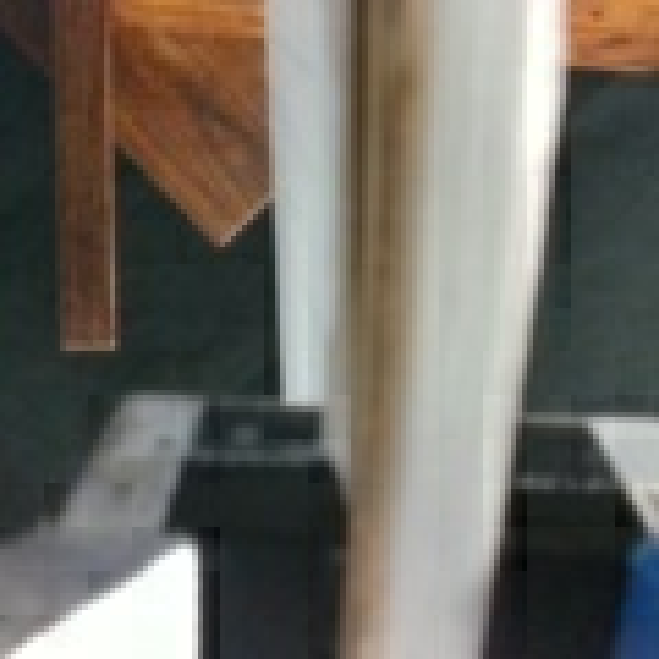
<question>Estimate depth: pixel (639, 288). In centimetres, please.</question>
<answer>62.2</answer>
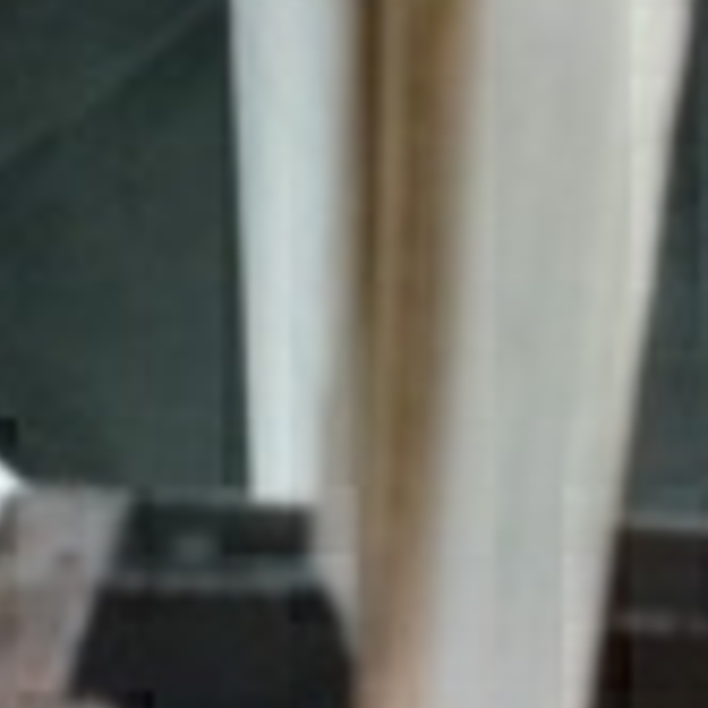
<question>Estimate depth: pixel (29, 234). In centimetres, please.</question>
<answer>67.7</answer>
